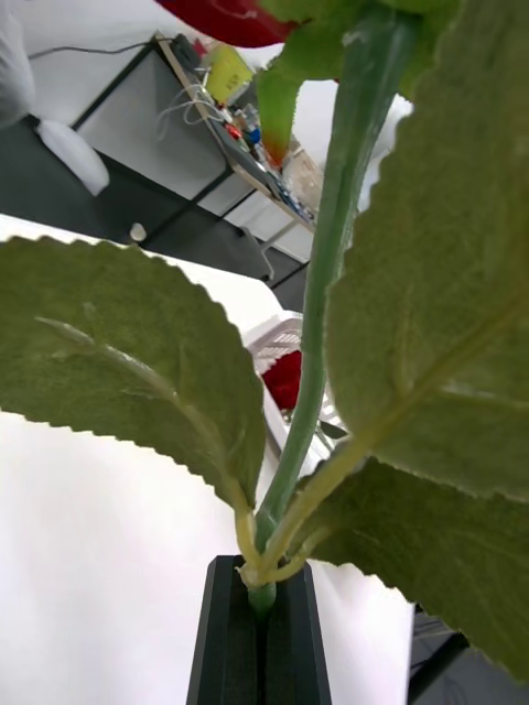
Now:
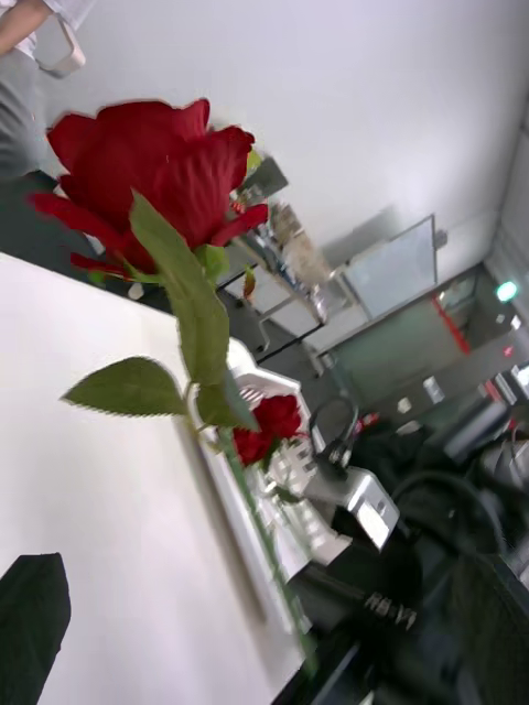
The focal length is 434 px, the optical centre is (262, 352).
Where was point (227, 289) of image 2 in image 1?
[227, 218]
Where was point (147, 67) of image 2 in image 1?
out of view
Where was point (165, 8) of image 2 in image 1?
out of view
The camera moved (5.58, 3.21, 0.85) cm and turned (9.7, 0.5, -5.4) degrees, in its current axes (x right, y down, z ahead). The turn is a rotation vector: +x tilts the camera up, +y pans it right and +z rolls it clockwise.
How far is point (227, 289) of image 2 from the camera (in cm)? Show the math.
Match in image 1: (227, 218)
Lens distortion: small
Without the rotation = (227, 218) rotated by (-9.7, -0.5, 5.4) degrees = (233, 292)
Parallax in x = 233 - 227 = 6 px, too small to triangulate
Depth ≈ 379.6 cm
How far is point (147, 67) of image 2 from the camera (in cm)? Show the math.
Match in image 1: out of view, so can't triangulate
Depth ≈ 182.1 cm
